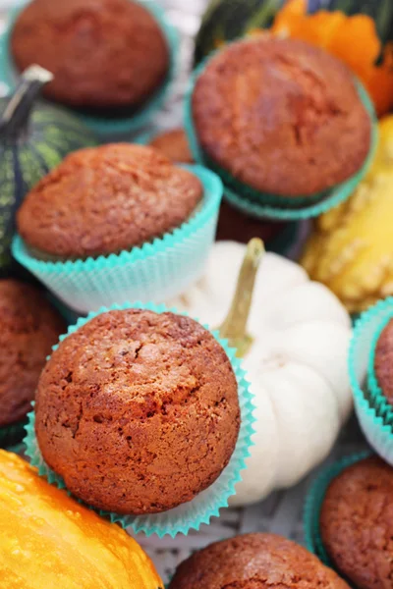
1. Please compute the straight-line distance between the teal paper cupcake liner at pixel <205, 497> and the pumpkin muffin at pixel <138, 411>. (Unit: centimetres) Return JSON.
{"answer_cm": 4.3}
2. Please compute the straight-line distance between the white mini pumpkin at pixel <282, 363> and the pumpkin stem at pixel <243, 299>. (Unit: centimetres) Return JSON.
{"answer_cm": 3.1}
3. Please compute the straight-line distance between the surface at <181, 187> and the surface at <189, 477>. (Unit: centimetres) Return JSON.
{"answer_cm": 10.7}
4. Please compute the straight-line distance between the surface at <233, 227> and the surface at <270, 144>. (Unit: centimetres) Return JSON.
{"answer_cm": 5.7}
5. What's the camera's distance to the pumpkin stem at pixel <243, 299> in centimetres? Return JSON.
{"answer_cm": 33.7}
6. Who's closer to the camera, the pumpkin muffin at pixel <138, 411> or the white mini pumpkin at pixel <282, 363>? Return JSON.
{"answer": "pumpkin muffin"}
7. the depth at the surface at <189, 477> in centimetres? Return JSON.
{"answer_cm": 28.2}
8. Find the distance between the surface at <181, 187> and the camera. (Unit: centimetres) Return JSON.
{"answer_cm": 34.3}
